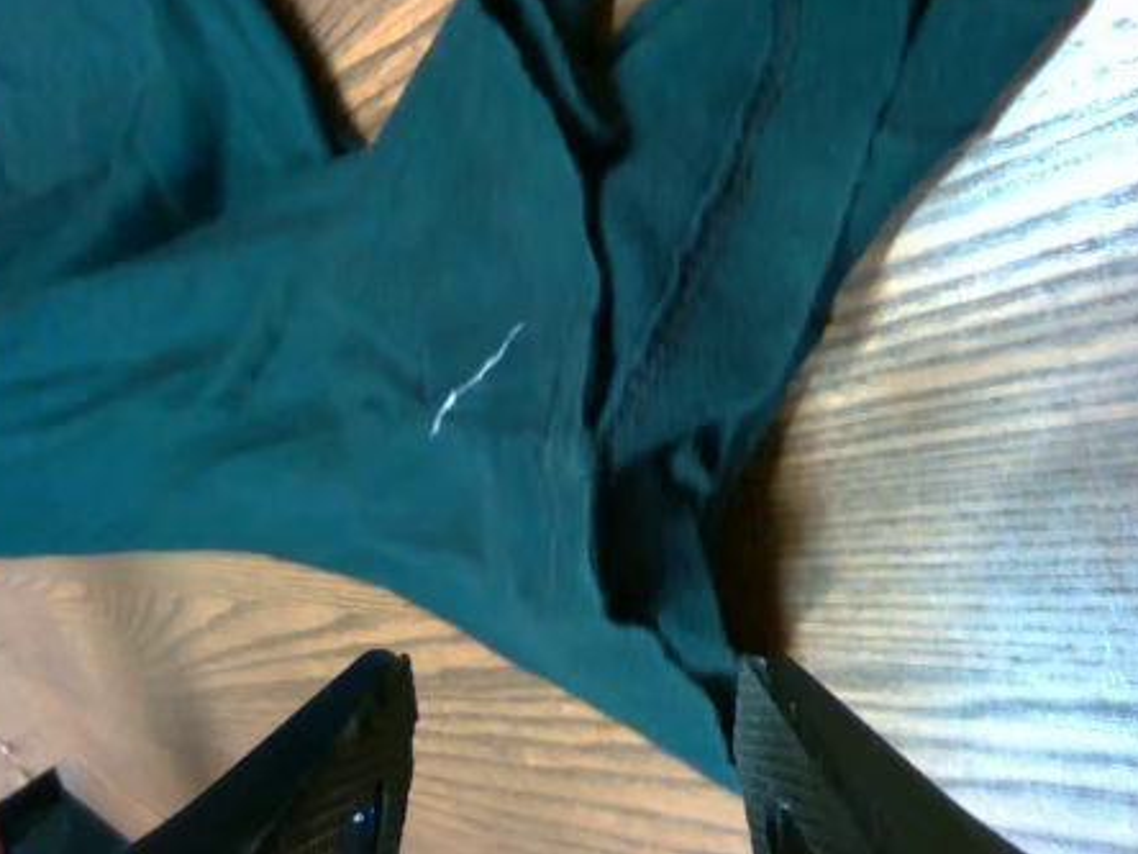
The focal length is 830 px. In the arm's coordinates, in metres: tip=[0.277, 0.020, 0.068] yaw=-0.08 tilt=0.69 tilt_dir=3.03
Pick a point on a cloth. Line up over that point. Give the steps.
Cloth: pixel (239, 270)
Going straight down, the gripper lands at: (854, 449)
Error right in the image ≈ -0.166 m
Error up in the image ≈ 0.010 m
Image right, in the arm's axes = (cos(yaw), sin(yaw)) = (cos(-0.08), sin(-0.08)) = (0.997, -0.080)
Image up, in the arm's axes = (-sin(yaw), cos(yaw)) = (0.080, 0.997)
Move = error right × image right + error up × image up = -0.166 × (0.997, -0.080) + 0.010 × (0.080, 0.997) = (-0.165, 0.023) m
Goal = tip + move = (0.277, 0.020) + (-0.165, 0.023) = (0.112, 0.043) m
Length of the move = √((-0.165)² + 0.023²) = 0.167 m
Lined up before moving (within 0.02 m)? 0.167 ≥ 0.02, so no
